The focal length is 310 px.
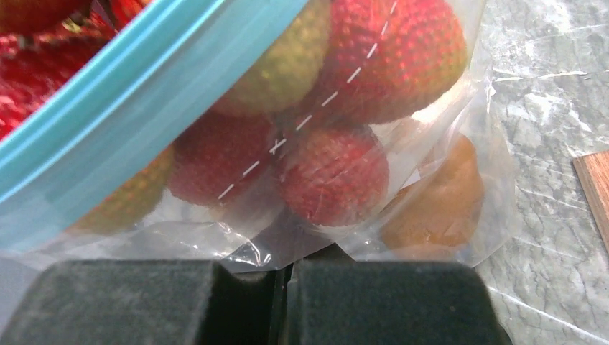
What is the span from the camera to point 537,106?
0.748 feet

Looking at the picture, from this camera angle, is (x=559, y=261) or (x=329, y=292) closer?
(x=329, y=292)

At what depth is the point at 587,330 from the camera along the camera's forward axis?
0.642 ft

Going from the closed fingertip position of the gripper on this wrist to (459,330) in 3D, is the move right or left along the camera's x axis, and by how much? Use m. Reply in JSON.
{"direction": "right", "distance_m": 0.020}

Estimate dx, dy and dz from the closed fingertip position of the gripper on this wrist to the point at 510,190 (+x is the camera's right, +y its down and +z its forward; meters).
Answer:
(0.150, -0.005, 0.072)

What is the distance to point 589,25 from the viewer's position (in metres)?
0.229

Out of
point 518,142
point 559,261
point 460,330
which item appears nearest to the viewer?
point 460,330

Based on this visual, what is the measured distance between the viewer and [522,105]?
0.231 metres

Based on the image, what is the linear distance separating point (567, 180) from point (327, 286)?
9.99 inches

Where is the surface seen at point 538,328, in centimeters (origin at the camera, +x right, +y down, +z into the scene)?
(15.0, 10.3, 20.2)

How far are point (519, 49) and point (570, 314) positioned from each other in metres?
0.191

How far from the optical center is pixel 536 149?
0.731 feet

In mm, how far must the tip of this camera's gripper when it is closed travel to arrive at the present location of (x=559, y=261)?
187

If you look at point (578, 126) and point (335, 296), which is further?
point (578, 126)

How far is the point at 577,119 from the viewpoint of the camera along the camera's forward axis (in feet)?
0.720

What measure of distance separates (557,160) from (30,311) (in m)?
0.277

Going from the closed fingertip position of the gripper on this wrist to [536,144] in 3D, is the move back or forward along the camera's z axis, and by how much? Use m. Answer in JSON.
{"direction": "forward", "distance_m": 0.074}

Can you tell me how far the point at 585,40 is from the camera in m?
0.228

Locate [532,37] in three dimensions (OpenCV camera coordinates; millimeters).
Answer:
(172, -103, 238)

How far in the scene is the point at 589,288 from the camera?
199 mm

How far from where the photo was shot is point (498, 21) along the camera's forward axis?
9.73 inches

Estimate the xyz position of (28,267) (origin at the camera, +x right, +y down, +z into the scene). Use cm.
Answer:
(-29.2, 9.9, 31.9)

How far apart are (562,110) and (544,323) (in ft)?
0.487

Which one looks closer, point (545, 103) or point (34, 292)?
point (34, 292)

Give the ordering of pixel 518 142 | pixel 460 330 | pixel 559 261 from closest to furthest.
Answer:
pixel 460 330 < pixel 559 261 < pixel 518 142

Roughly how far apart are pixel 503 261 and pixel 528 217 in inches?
1.41

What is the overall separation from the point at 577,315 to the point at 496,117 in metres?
0.141
